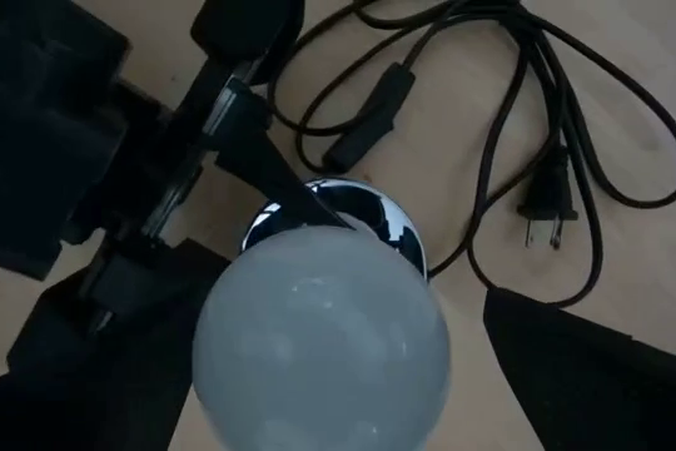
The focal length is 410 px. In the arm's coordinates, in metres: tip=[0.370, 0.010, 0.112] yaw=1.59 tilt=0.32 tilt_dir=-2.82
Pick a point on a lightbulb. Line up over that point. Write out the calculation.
Lightbulb: at (322, 350)
Where the gripper would land: (348, 297)
Error right in the picture ≈ -0.006 m
Error up in the picture ≈ -0.007 m
Picture right, in the arm's axes = (cos(yaw), sin(yaw)) = (cos(1.59), sin(1.59)) = (-0.019, 1.000)
Picture up, in the arm's axes = (-sin(yaw), cos(yaw)) = (-1.000, -0.019)
Move = error right · picture right + error up · picture up = -0.006 · (-0.019, 1.000) + (-0.007) · (-1.000, -0.019) = (0.007, -0.006) m
Target = tip + move = (0.370, 0.010) + (0.007, -0.006) = (0.377, 0.004) m
Distance to move = √(0.007² + (-0.006)²) = 0.009 m
Lined up already (within 0.02 m)? 0.009 < 0.02, so yes
